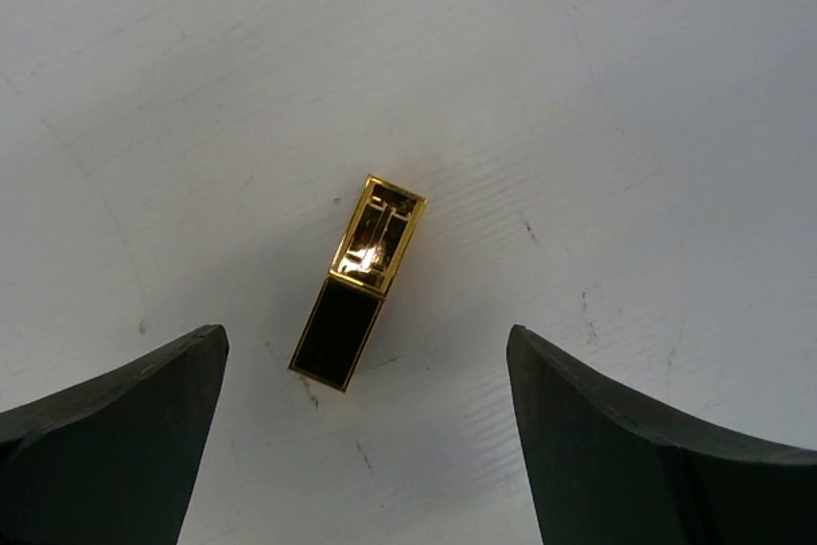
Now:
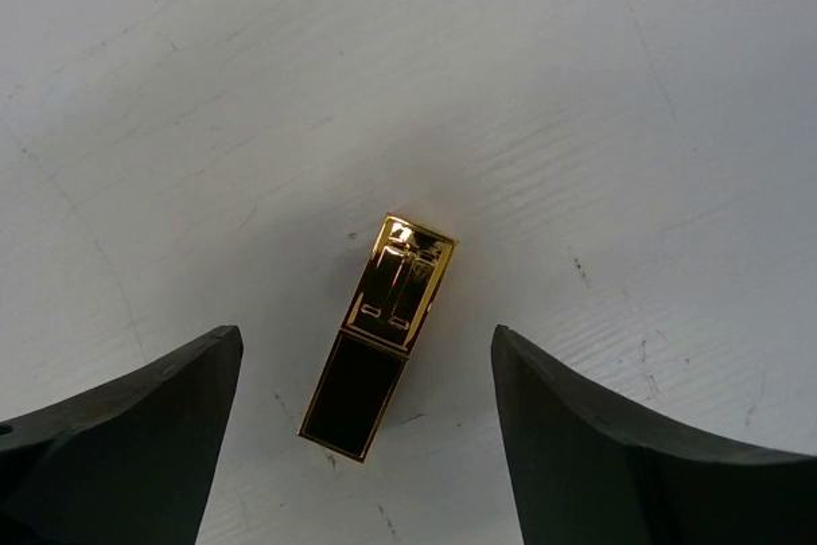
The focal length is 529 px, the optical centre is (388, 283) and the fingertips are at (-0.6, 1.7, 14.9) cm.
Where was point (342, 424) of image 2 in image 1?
[327, 358]
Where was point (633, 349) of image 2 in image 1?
[575, 299]
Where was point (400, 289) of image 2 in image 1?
[378, 240]
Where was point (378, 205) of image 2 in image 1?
[360, 173]
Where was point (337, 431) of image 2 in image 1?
[322, 364]
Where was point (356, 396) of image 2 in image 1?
[340, 332]
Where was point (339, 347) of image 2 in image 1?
[326, 289]
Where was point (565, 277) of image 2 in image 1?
[517, 236]
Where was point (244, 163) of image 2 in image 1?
[243, 136]
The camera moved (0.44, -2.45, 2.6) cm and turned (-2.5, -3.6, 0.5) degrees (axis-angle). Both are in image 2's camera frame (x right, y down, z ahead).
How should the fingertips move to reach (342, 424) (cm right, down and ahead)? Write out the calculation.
Same point in image 1: (327, 358)
Lens distortion: small
With the camera's turn undone = (327, 358) rotated by (2.5, 3.6, -0.5) degrees = (361, 335)
Parallax in y = 335 - 424 = -89 px
Pixels from centre = 335 - 283 = 52 px
Depth = (focal length * move down - pixels from centre * move ahead) / parallax = (529 * (-2.45) - 52 * 2.6) / (-89) = (-1296.05 - 135.2) / (-89) = -1431.25 / (-89) = 16.1 cm
Right of the camera = (x - centre x) * depth / focal length = (342 - 388) * 16.1 / 529 = -1.4 cm
Down from the camera = (y - centre y) * depth / focal length = (424 - 283) * 16.1 / 529 = 4.3 cm
From the fingertips = (right, down, depth) - fingertips = (-1.4, 4.3, 16.1) - (-0.6, 1.7, 14.9) = (-0.8, 2.6, 1.2) cm
Would closing now pinch that exact spot? no
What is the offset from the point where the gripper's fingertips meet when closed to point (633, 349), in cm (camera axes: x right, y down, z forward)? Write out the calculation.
Same point in image 1: (575, 299)
Lens distortion: small
With the camera's turn undone = (575, 299) rotated by (2.5, 3.6, -0.5) degrees = (613, 274)
Parallax in y = 274 - 349 = -75 px
Pixels from centre = 274 - 283 = -9 px
Depth = (focal length * move down - pixels from centre * move ahead) / parallax = (529 * (-2.45) - (-9) * 2.6) / (-75) = (-1296.05 - (-23.4)) / (-75) = -1272.65 / (-75) = 17.0 cm
Right of the camera = (x - centre x) * depth / focal length = (633 - 388) * 17.0 / 529 = 7.9 cm
Down from the camera = (y - centre y) * depth / focal length = (349 - 283) * 17.0 / 529 = 2.1 cm
From the fingertips = (right, down, depth) - fingertips = (7.9, 2.1, 17.0) - (-0.6, 1.7, 14.9) = (8.5, 0.4, 2.1) cm
Would closing now pinch that exact spot? no
